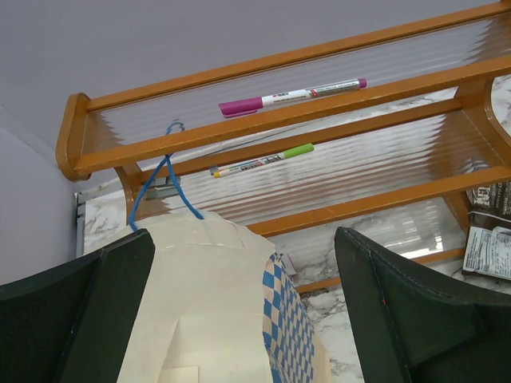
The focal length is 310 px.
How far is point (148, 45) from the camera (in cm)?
47.7
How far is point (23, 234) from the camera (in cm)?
48.5
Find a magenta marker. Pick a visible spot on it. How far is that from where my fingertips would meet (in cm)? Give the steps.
Where the fingertips would meet: pixel (243, 234), depth ≈ 14.9 cm
Magenta marker: pixel (243, 107), depth ≈ 30.1 cm
Forward = object depth - fingertip depth = 30.1 - 14.9 = 15.2 cm
Right of the fingertips ≈ -0.7 cm
Down from the fingertips ≈ -10.4 cm
Straight-line distance = √(forward² + right² + down²) = √(15.2² + (-0.7)² + (-10.4)²) = 18.4 cm
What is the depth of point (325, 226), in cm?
54.3
